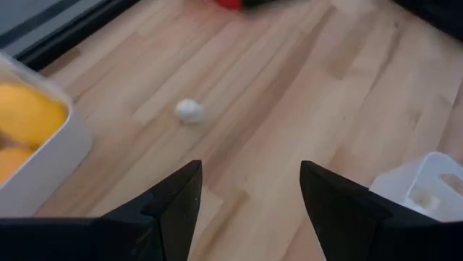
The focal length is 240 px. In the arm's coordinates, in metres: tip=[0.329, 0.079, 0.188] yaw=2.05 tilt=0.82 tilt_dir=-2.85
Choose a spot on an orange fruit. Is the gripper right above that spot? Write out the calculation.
Orange fruit: pixel (15, 156)
Spot straight below the gripper: (211, 217)
Offset right in the picture ~ -0.186 m
Offset up in the picture ~ 0.041 m
Picture right, in the arm's axes = (cos(yaw), sin(yaw)) = (cos(2.05), sin(2.05)) = (-0.461, 0.887)
Picture up, in the arm's axes = (-sin(yaw), cos(yaw)) = (-0.887, -0.461)
Move = offset right * picture right + offset up * picture up = -0.186 * (-0.461, 0.887) + 0.041 * (-0.887, -0.461) = (0.049, -0.184) m
Goal = tip + move = (0.329, 0.079) + (0.049, -0.184) = (0.378, -0.105) m
Distance to move = sqrt(0.049**2 + (-0.184)**2) = 0.190 m
Lined up (within 0.02 m)? 0.190 >= 0.02, so no
